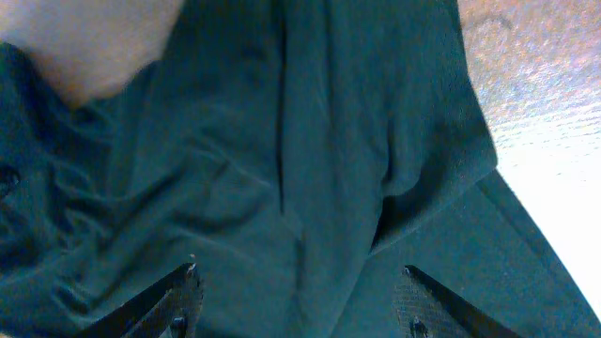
what depth is the cloth near (281, 141) at
Use cm. Leave out the unit.
23
Judging from the image, how far is the spot at (379, 208) from the cloth near (281, 141) in cm? Leave out the unit.
9
Give an estimate of the distance between the spot at (305, 251) and the spot at (282, 120). Use cm. Leave out the unit.
11
